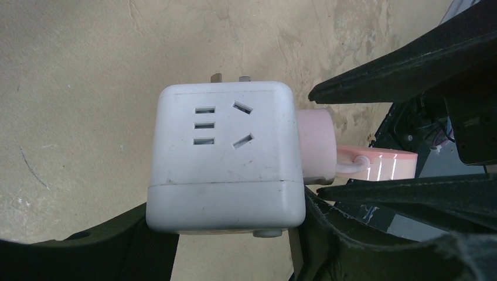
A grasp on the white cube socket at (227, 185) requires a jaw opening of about 5.3 centimetres.
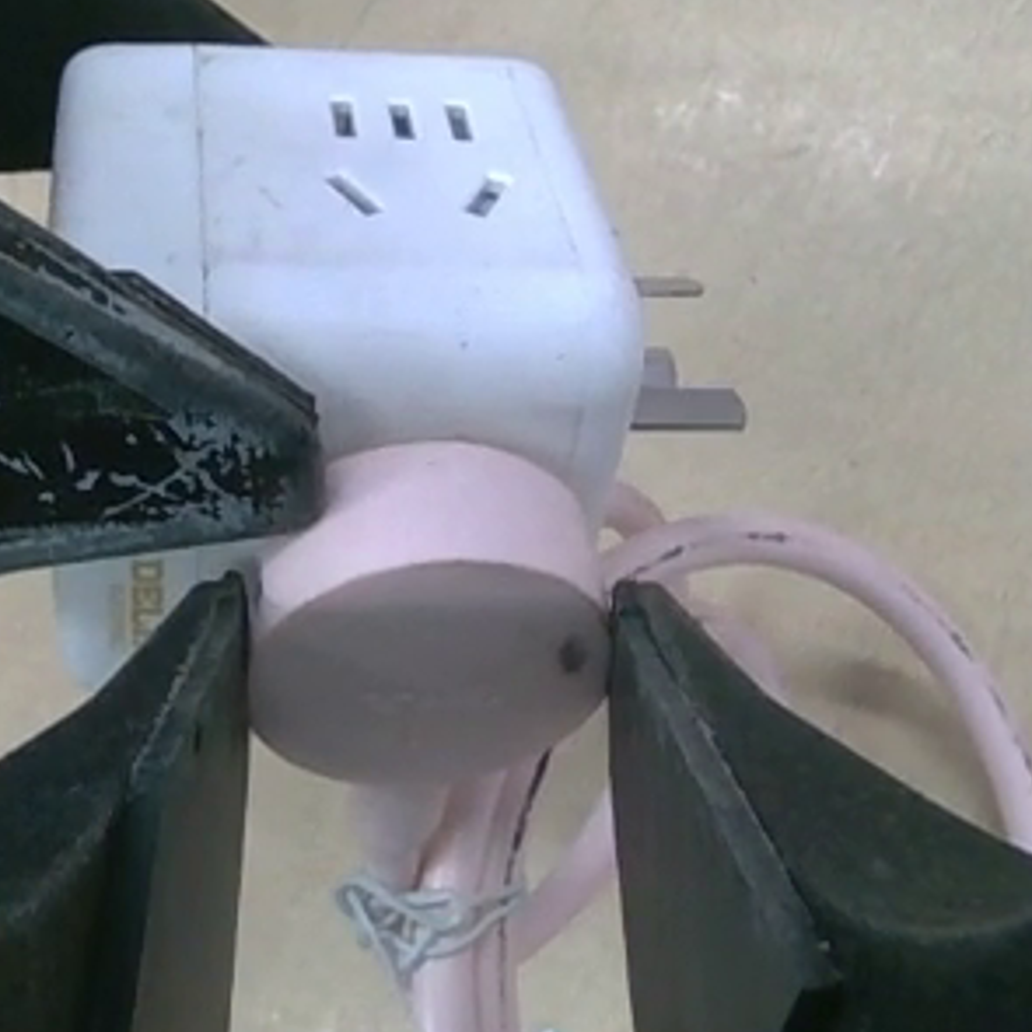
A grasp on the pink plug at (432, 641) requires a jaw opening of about 3.1 centimetres.
